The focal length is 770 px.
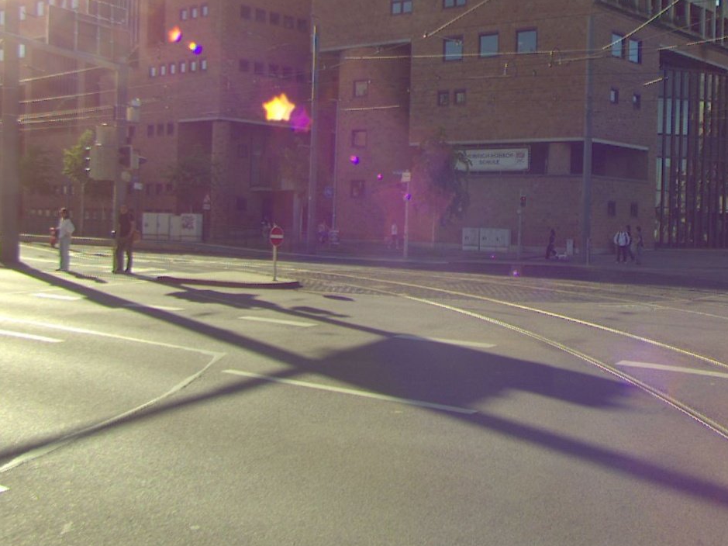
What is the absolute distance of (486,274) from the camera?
22794 millimetres

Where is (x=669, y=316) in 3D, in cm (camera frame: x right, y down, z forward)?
(499, 71, 1212)

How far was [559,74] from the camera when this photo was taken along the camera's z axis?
4334 cm

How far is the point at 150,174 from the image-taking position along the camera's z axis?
202 feet

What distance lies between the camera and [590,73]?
3594 centimetres

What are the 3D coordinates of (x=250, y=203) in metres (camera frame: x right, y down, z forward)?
(-8.85, -5.31, 62.27)

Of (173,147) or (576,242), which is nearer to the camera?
(576,242)

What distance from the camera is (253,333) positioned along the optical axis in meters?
10.4

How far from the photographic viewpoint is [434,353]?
8.81 meters

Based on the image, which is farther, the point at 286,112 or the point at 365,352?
the point at 286,112

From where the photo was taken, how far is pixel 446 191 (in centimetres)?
4088

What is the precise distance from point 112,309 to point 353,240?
3961 cm

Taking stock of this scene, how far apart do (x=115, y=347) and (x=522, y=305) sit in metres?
7.21

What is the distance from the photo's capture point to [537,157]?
173ft

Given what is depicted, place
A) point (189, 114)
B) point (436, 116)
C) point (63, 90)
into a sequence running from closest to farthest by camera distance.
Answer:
point (436, 116)
point (189, 114)
point (63, 90)

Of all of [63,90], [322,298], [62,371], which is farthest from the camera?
[63,90]

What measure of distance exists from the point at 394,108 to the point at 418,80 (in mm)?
3298

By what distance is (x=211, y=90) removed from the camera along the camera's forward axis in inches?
2230

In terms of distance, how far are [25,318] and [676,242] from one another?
45875 mm

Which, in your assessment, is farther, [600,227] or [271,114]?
[271,114]

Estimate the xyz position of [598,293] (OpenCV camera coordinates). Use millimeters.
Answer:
(5133, 448, 16450)

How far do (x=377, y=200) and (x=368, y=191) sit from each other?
2.96 ft

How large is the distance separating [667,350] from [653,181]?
4135 cm
